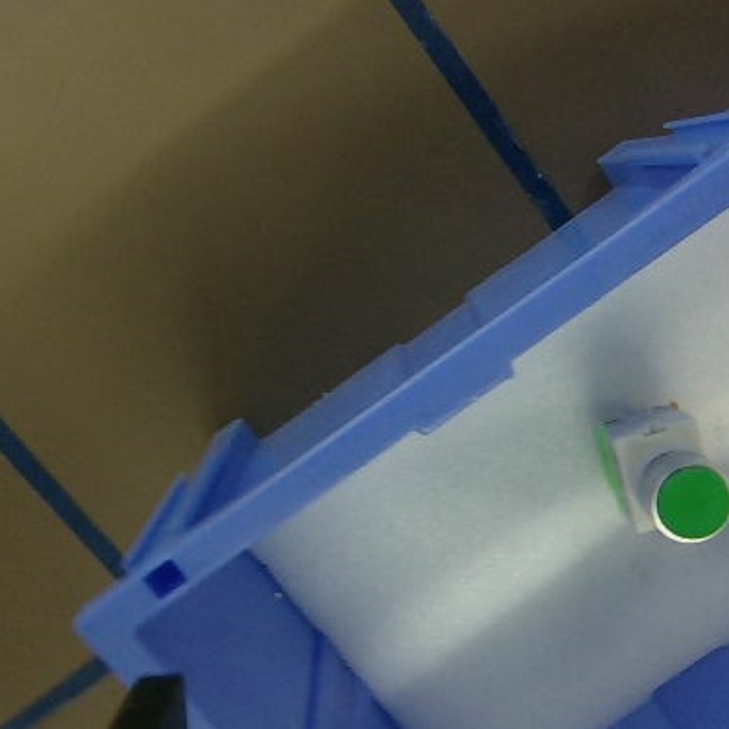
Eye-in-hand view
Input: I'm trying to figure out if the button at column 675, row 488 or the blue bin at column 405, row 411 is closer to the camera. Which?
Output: the blue bin
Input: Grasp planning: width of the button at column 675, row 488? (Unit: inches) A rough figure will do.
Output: 1 in
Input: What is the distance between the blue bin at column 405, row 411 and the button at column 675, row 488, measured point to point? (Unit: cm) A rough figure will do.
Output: 13 cm
